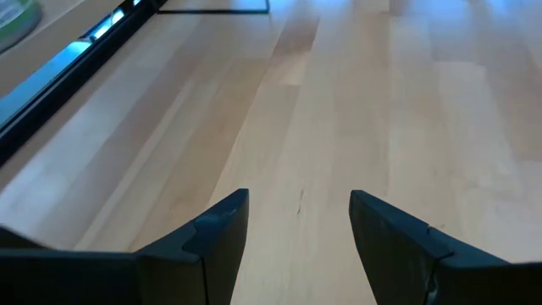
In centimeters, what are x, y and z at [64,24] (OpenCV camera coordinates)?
(-10.0, -6.3, 13.0)

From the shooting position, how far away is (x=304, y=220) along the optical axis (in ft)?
0.680

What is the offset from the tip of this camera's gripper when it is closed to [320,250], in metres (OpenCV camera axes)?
(0.023, 0.048, 0.083)

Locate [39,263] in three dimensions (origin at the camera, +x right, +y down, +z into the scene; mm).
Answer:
(-29, 13, 34)

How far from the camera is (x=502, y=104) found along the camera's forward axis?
0.252 m

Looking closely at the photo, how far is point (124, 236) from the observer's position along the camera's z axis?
0.710 feet

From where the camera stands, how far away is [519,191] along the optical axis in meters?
0.201

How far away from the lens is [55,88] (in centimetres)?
33.0

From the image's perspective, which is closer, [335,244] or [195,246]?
[195,246]

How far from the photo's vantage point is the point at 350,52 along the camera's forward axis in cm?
32.8

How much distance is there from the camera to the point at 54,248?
0.218m

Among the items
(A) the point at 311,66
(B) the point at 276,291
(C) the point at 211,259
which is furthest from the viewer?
(A) the point at 311,66

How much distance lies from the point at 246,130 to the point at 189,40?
8.24 inches

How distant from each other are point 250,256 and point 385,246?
0.443ft

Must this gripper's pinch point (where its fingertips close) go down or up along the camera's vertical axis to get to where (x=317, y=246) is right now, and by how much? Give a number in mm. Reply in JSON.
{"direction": "down", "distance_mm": 45}

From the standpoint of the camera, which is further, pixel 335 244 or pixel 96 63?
pixel 96 63

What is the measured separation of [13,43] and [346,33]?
334 mm

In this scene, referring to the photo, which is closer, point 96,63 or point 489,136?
point 489,136

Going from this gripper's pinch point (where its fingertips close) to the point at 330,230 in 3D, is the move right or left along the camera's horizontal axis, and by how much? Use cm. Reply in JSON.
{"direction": "right", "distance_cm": 3.2}

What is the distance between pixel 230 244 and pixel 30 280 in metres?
0.048

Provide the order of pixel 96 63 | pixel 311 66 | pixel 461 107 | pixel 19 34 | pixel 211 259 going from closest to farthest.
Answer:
pixel 211 259, pixel 19 34, pixel 461 107, pixel 311 66, pixel 96 63

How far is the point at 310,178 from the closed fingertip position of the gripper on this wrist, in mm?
121

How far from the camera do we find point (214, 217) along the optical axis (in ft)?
0.254

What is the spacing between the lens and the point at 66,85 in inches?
13.41

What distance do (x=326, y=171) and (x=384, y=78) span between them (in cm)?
13.7

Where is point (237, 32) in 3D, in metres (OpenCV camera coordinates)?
(-0.051, -0.175, 0.390)

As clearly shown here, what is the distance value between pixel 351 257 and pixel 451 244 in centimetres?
13.1
